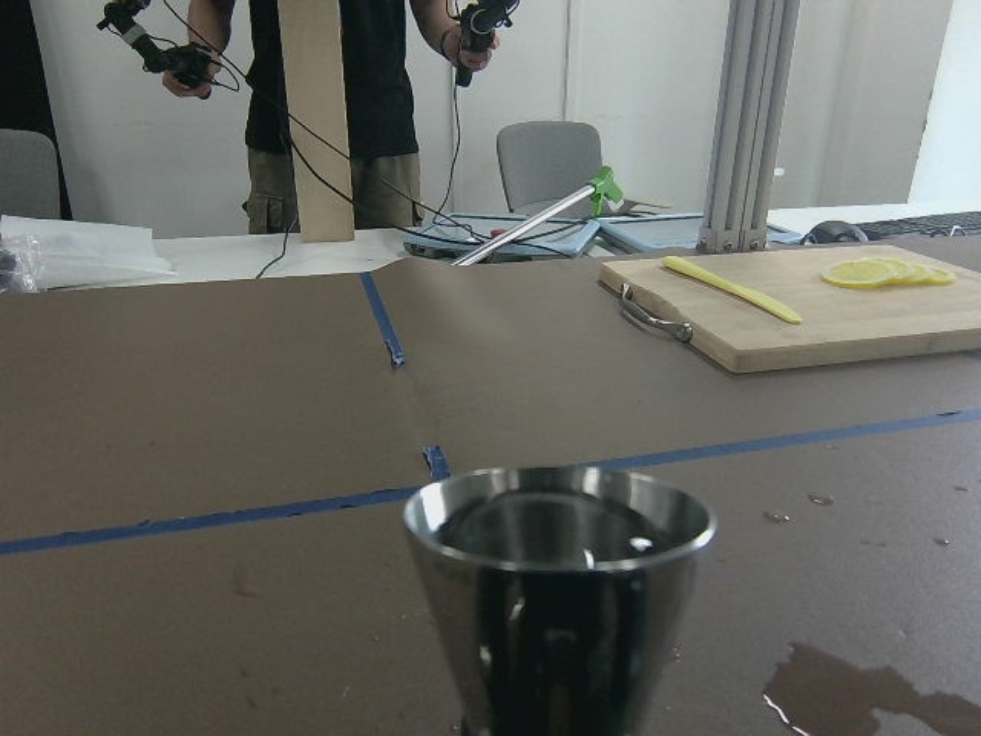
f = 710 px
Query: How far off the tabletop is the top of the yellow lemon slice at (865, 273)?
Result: Its top is 2.4 centimeters up.
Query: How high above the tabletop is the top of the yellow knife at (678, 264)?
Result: Its top is 2.3 centimeters up.
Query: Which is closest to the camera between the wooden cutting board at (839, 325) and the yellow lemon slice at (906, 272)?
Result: The wooden cutting board, I think.
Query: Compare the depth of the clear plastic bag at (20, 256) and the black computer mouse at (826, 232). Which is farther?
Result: The more distant is the black computer mouse.
